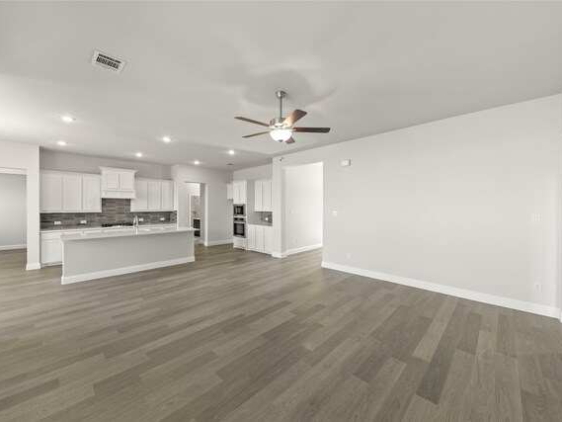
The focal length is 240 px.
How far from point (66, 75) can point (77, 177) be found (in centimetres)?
478

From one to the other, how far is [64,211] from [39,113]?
3512mm

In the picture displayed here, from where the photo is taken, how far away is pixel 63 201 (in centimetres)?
604

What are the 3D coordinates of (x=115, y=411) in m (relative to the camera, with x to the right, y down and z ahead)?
(-1.14, 1.38, 1.63)

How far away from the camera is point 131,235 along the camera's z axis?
5064 mm

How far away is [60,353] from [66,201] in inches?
210

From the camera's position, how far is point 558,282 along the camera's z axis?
298 centimetres

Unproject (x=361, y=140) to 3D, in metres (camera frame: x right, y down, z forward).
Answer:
(1.66, -1.43, 4.82)

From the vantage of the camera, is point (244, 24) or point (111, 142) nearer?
point (244, 24)

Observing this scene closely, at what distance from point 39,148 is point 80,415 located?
6481mm

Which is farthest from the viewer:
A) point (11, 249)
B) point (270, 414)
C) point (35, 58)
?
point (11, 249)

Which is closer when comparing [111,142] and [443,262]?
[443,262]

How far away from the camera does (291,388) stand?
1.85m

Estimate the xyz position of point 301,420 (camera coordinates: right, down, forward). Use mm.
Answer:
(139, 1393, 1571)

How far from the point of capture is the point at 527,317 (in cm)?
300

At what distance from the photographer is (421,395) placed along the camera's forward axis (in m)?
1.78

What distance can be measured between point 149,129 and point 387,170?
14.8 feet

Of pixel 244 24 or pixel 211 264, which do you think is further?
pixel 211 264

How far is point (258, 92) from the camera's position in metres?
2.89

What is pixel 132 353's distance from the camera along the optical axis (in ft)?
7.54

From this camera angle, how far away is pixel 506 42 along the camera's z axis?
6.67ft

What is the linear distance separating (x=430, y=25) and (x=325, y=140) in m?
3.19

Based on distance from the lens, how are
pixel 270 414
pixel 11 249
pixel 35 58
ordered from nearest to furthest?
pixel 270 414 → pixel 35 58 → pixel 11 249
